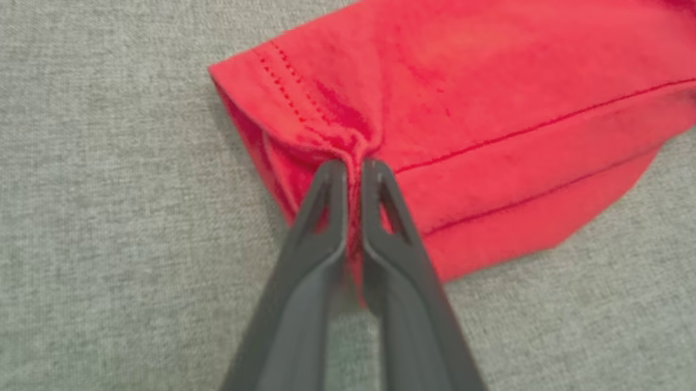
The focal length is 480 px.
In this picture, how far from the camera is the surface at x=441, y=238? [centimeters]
About 12.0 centimeters.
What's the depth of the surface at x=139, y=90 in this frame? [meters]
About 0.122 meters.
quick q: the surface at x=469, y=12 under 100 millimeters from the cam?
No.
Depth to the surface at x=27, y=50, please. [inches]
About 4.6 inches.
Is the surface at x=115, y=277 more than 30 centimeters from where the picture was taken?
No.
